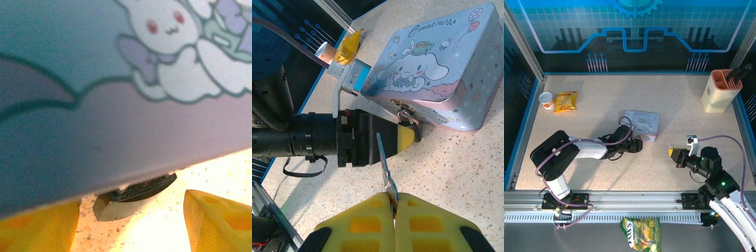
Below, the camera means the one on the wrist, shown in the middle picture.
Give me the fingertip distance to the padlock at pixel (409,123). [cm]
19.0 centimeters, roughly.

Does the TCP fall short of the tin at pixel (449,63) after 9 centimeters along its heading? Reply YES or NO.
YES

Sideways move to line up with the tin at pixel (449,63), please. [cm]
It comes to 5.9 centimeters right.

